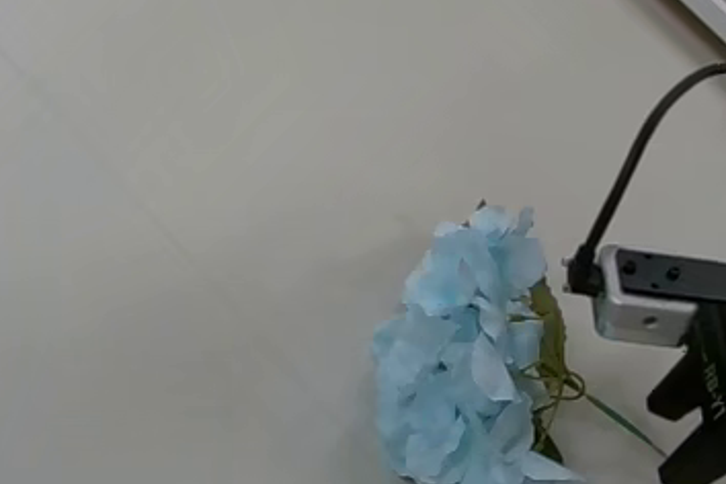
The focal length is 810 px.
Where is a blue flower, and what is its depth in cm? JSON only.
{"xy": [454, 394], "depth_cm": 36.1}
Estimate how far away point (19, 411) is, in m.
0.35
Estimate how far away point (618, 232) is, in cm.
54.4
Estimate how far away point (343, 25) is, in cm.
56.9
